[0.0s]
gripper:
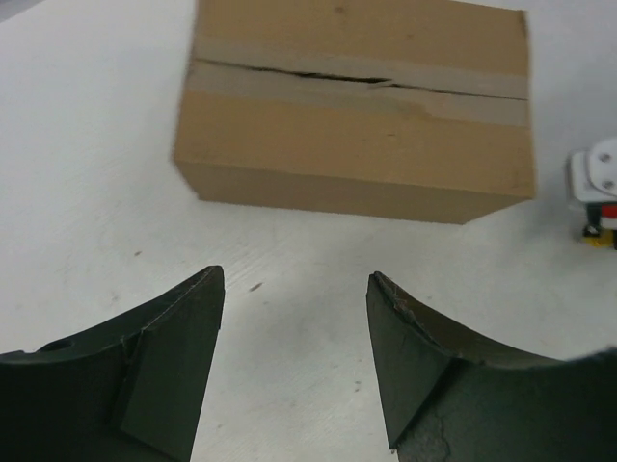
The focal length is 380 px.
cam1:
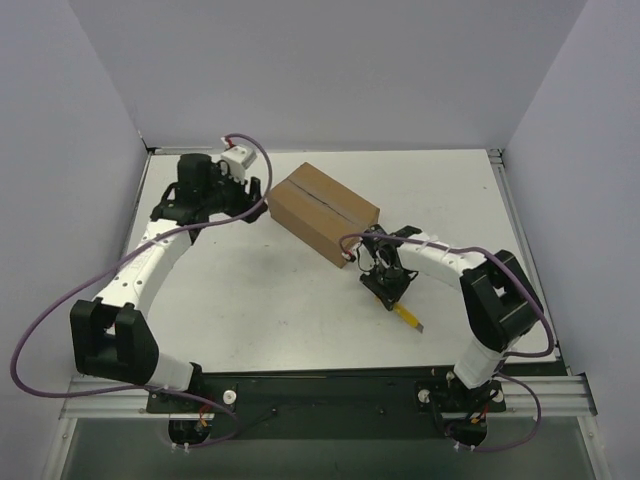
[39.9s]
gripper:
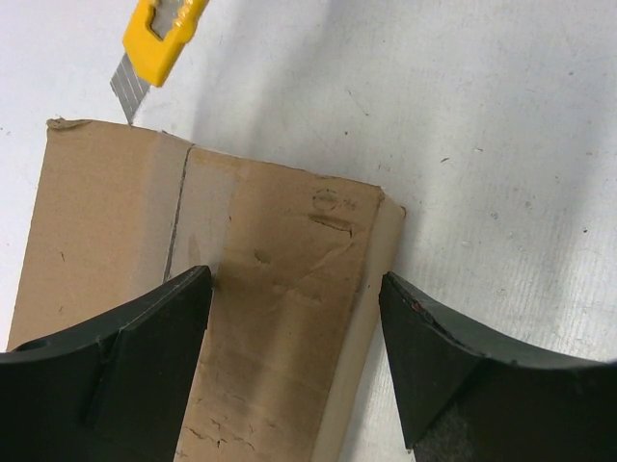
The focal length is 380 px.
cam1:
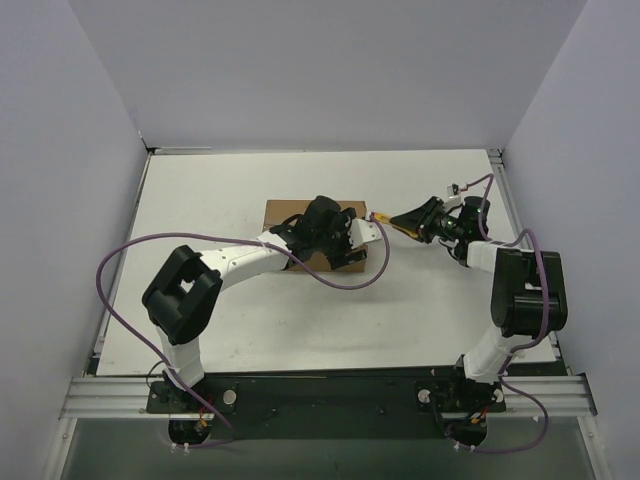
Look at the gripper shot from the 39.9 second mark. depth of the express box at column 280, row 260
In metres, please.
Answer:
0.140 m
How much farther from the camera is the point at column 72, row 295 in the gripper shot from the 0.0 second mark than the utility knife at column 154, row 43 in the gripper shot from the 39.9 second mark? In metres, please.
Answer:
0.188 m
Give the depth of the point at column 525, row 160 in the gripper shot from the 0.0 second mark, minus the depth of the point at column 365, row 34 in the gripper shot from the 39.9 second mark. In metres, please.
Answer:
0.053 m
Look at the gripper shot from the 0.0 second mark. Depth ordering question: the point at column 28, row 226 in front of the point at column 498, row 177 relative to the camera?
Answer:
no
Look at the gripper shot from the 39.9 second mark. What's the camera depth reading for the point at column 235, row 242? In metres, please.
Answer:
0.146 m
